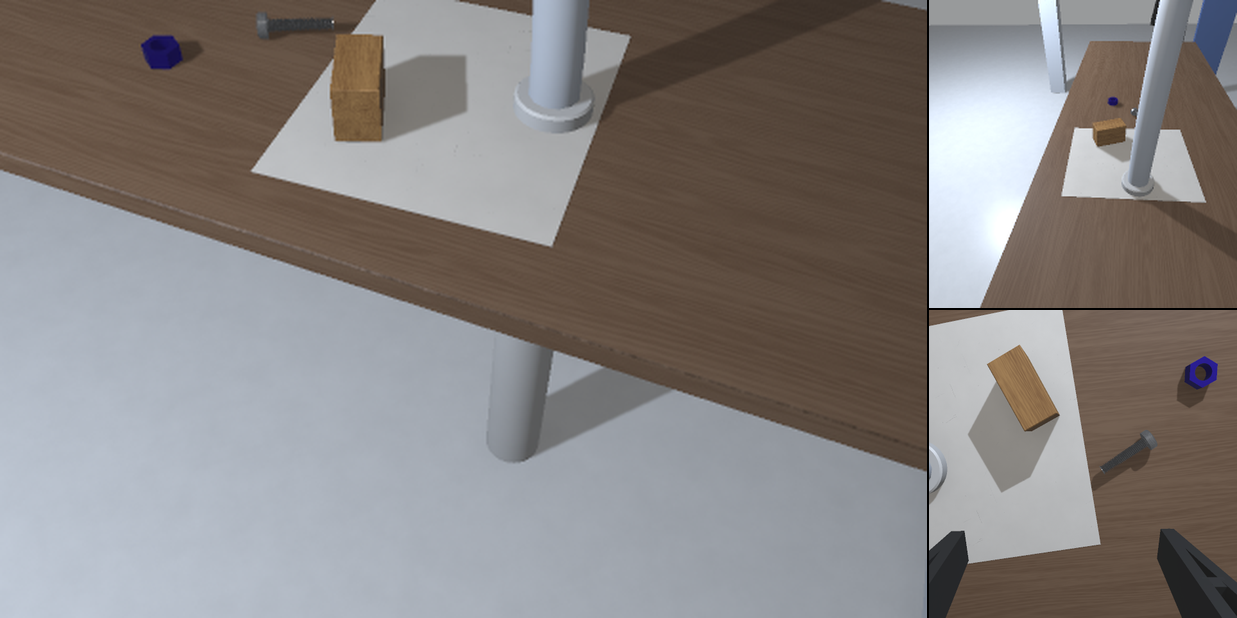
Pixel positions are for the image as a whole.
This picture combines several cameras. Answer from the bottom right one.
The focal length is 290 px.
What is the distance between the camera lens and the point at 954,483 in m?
0.462

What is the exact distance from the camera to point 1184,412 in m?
0.456

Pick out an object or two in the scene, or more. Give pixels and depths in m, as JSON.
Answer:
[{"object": "bolt", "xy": [1131, 450], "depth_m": 0.441}, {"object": "block", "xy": [1023, 389], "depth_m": 0.380}, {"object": "nut", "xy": [1208, 368], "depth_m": 0.438}]

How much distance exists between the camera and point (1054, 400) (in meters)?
0.450

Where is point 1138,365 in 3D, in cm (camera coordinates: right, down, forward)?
(8.4, -14.9, 44.7)

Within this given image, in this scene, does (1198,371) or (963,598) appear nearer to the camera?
(1198,371)

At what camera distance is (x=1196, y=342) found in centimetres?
44.5

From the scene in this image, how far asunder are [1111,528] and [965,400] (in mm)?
311

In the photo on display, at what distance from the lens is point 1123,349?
0.443 metres

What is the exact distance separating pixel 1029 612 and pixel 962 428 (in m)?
0.328

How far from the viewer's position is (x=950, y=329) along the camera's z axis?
433 millimetres

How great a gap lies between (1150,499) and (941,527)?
13.73 inches

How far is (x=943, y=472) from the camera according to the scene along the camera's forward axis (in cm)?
44.6

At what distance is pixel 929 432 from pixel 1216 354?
0.460 metres

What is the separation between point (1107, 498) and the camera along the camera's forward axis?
1.544 feet

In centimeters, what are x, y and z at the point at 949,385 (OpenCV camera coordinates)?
(-21.0, -12.3, 44.4)
